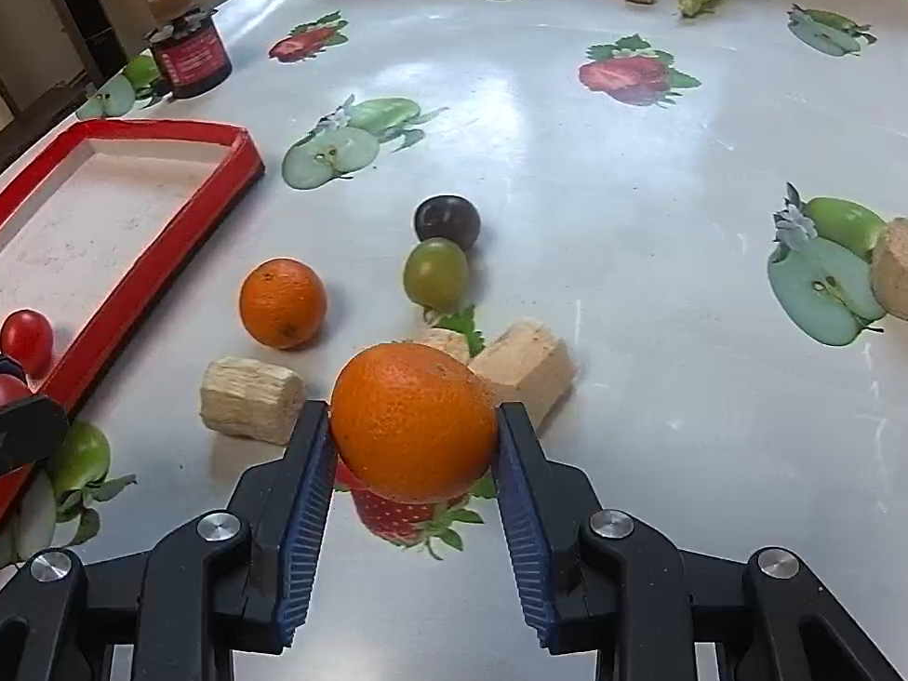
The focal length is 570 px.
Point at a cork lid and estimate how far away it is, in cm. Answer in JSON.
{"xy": [169, 1], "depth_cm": 37.5}
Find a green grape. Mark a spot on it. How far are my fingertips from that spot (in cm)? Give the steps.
Where the fingertips would meet: pixel (414, 428), depth ≈ 12.9 cm
Green grape: pixel (438, 265), depth ≈ 21.6 cm
Forward = object depth - fingertip depth = 21.6 - 12.9 = 8.7 cm
Right of the fingertips ≈ 1.0 cm
Down from the fingertips ≈ -3.8 cm
Distance = sqrt(forward^2 + right^2 + down^2) = sqrt(8.7^2 + 1.0^2 + (-3.8)^2) = 9.5 cm
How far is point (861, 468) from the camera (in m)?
0.142
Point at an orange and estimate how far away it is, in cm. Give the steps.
Location: (412, 417)
Edge pixels: (331, 422), (496, 422)
Size in the image = 496 - 331 = 165 px
Physical size ≈ 3.3 cm
Distance = focal length * physical size / size in the image = 570 * 3.3 / 165 = 11.4 cm
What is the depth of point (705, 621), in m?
0.063
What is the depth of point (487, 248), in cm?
24.6
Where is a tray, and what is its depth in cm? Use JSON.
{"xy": [153, 186], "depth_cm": 34.1}
